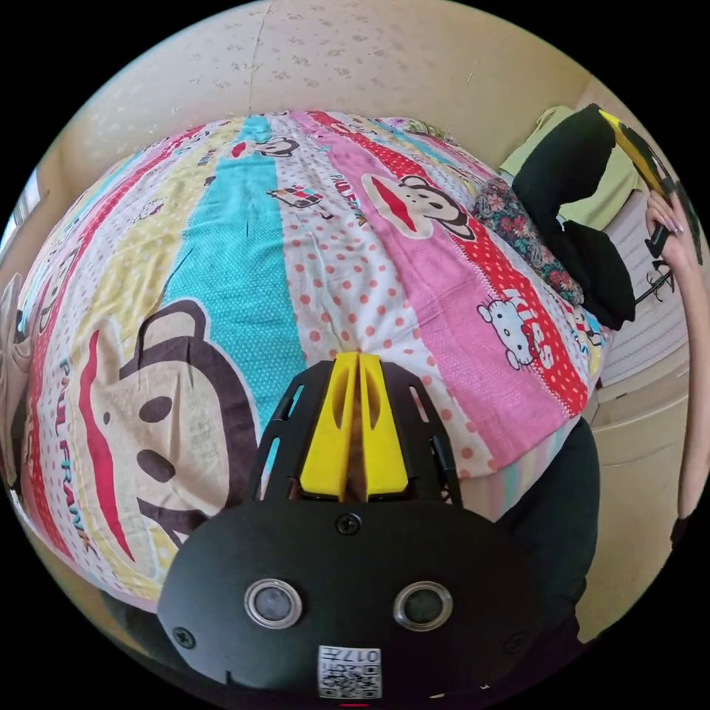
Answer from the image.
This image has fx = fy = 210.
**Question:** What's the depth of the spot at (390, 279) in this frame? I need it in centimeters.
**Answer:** 20.2 cm or so.

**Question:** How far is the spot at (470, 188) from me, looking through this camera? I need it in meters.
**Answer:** The spot at (470, 188) sits about 0.416 m away.

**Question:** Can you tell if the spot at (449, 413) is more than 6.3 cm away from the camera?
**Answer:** yes

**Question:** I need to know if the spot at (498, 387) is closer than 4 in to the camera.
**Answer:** no

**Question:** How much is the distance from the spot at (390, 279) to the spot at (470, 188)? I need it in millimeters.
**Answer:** Roughly 541 mm in a straight line.

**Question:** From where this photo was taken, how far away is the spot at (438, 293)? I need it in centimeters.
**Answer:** The spot at (438, 293) sits about 20.6 cm away.

